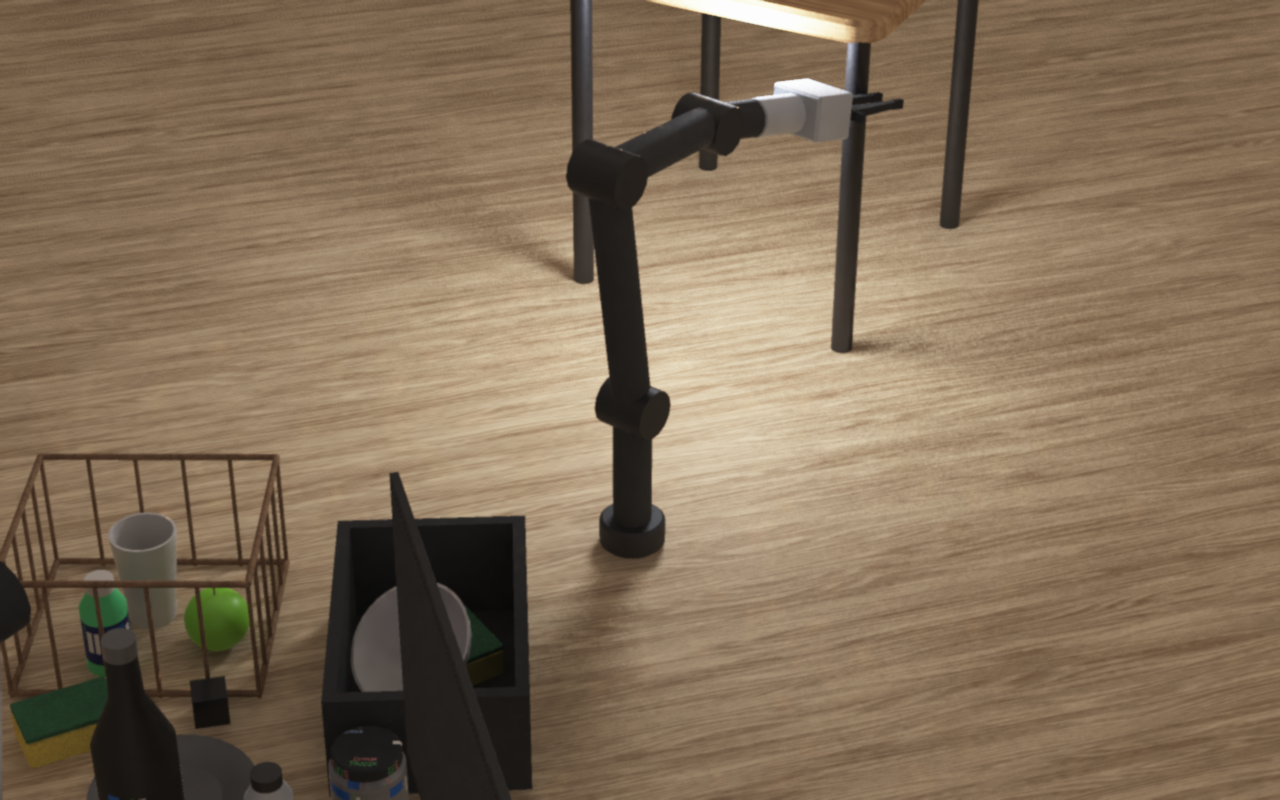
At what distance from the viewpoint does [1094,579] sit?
2.628 m

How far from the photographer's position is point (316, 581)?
261.9cm

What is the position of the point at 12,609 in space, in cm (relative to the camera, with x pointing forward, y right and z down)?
(175.8, -46.8, 15.6)

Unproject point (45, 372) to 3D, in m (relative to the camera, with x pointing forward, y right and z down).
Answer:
(2.987, -0.754, -0.035)

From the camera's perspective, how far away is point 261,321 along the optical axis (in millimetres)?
3095

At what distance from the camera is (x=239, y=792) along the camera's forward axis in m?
2.311

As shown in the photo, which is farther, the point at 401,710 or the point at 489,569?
the point at 489,569

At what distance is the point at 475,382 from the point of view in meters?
2.971

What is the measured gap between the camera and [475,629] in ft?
8.140

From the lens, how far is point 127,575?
2503 millimetres

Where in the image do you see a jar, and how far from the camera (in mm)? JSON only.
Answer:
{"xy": [368, 766], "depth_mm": 2215}

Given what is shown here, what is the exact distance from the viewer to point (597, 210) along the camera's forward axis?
240.1 centimetres

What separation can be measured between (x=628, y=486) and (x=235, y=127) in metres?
1.246

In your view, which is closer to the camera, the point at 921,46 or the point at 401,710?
the point at 401,710

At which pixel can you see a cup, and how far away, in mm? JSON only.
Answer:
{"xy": [146, 560], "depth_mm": 2486}

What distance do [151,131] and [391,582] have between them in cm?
128.2

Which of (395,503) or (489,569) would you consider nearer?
(395,503)

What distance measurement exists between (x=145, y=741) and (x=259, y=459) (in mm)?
538

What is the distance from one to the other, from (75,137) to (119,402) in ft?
2.517
